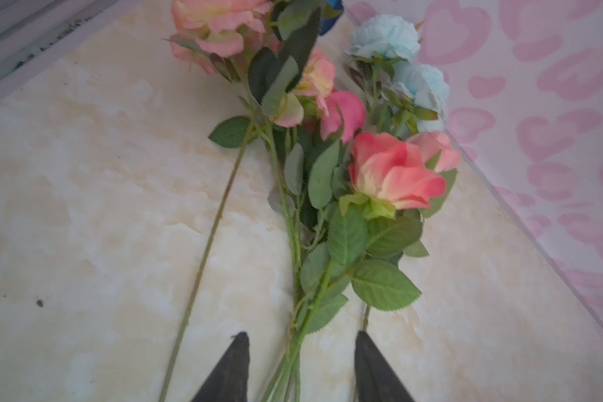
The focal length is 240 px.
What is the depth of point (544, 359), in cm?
36.9
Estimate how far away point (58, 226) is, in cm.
15.9
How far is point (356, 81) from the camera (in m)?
0.269
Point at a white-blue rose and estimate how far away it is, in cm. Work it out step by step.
Location: (388, 36)
Edge pixels: (352, 34), (418, 38)
Apparent size = sqrt((418 - 352)^2 + (38 - 34)^2) = 66 px
True size ≈ 6.6 cm
Distance = focal length * true size / apparent size = 240 * 6.6 / 66 = 24.0 cm
